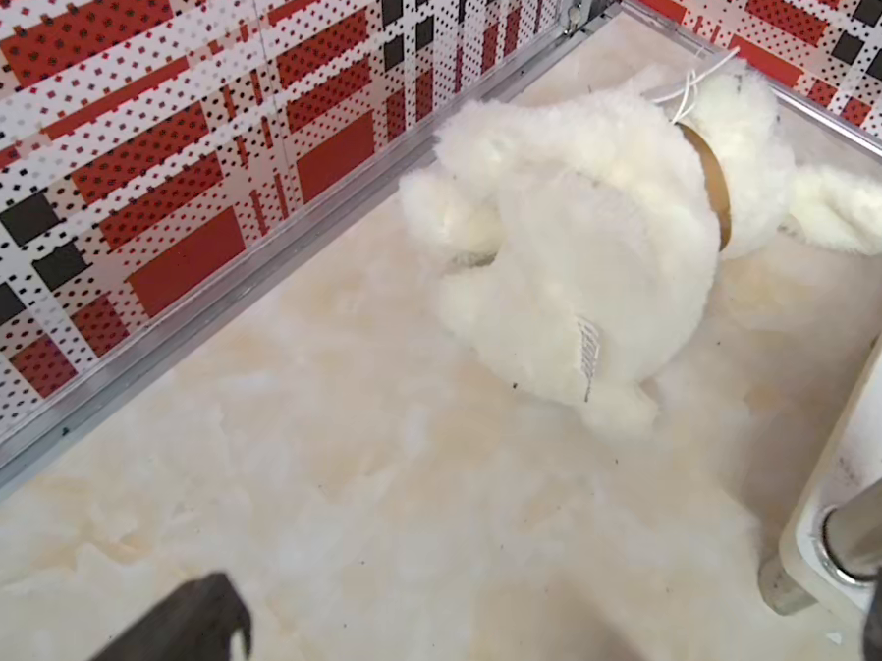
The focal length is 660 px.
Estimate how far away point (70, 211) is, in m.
0.31
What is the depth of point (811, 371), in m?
0.39
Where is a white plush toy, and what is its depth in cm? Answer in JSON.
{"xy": [579, 205], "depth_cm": 27.9}
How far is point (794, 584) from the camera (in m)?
0.30
